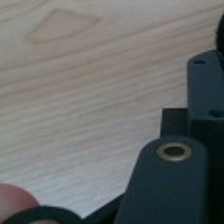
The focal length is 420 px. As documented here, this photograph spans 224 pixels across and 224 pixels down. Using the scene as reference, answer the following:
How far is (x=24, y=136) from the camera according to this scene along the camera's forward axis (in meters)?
0.115

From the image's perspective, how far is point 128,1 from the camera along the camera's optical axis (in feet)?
0.431

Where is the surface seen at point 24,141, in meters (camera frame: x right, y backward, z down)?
(-0.022, -0.114, 0.007)

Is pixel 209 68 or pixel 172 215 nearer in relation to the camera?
pixel 172 215

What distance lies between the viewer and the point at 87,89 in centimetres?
11.9

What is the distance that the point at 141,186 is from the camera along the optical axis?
0.066 m

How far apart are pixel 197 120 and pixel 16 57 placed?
6.6 centimetres

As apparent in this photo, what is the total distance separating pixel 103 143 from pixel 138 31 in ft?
0.120

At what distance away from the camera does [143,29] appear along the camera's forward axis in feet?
0.415

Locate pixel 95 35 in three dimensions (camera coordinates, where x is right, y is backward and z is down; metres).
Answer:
(-0.004, -0.127, -0.023)

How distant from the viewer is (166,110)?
100mm

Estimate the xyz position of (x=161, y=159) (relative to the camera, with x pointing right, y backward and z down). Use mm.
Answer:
(9, -72, 8)

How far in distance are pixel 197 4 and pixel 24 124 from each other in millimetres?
63

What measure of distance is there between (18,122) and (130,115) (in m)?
0.029

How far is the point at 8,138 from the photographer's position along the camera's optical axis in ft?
0.376

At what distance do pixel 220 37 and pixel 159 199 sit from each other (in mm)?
64

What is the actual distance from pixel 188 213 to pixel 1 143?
67 mm

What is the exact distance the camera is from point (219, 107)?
3.15 inches

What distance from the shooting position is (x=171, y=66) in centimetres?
12.0
